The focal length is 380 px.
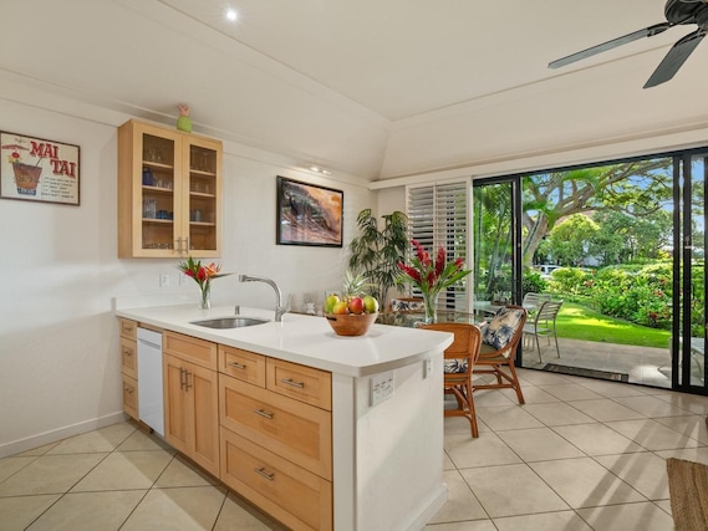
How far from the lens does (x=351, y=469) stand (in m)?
1.43

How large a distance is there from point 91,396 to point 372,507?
99.4 inches

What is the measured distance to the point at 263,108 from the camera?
3.58 meters

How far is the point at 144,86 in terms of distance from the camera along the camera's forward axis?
9.63 ft

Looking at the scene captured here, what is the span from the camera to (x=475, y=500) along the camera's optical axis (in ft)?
6.63

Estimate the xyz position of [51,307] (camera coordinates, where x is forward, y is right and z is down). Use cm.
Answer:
(277, -213, 30)

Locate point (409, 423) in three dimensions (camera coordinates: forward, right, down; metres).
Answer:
(1.73, 0.26, 0.73)

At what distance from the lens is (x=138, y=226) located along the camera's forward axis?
2914mm

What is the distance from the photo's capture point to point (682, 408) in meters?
3.14

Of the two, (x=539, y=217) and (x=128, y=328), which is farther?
(x=539, y=217)

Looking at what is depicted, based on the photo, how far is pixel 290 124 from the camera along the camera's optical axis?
12.8ft

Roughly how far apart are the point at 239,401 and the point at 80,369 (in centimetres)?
176

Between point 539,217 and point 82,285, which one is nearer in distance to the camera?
point 82,285

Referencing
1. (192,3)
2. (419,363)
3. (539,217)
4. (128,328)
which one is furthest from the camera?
(539,217)

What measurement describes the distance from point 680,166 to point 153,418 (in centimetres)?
493

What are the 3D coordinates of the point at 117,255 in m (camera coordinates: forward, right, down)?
(3.06, -1.85, -0.08)

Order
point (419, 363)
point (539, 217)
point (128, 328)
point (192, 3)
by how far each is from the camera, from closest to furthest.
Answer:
1. point (419, 363)
2. point (192, 3)
3. point (128, 328)
4. point (539, 217)

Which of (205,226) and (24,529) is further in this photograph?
(205,226)

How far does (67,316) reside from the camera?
9.30ft

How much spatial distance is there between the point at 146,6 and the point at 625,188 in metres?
4.87

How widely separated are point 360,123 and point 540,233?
103 inches

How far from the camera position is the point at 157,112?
318 centimetres

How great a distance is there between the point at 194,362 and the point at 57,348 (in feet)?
4.35
